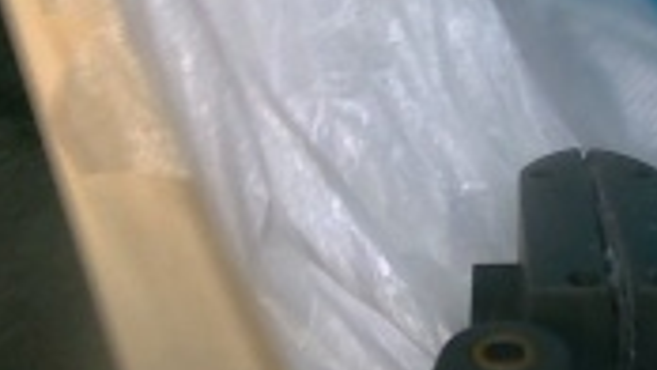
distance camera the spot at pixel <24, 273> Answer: approximately 22.8 cm
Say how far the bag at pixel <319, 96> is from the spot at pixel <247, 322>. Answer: approximately 3.6 cm
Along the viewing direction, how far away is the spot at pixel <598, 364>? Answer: approximately 7.4 cm
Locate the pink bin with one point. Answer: I don't see any pink bin in this image.
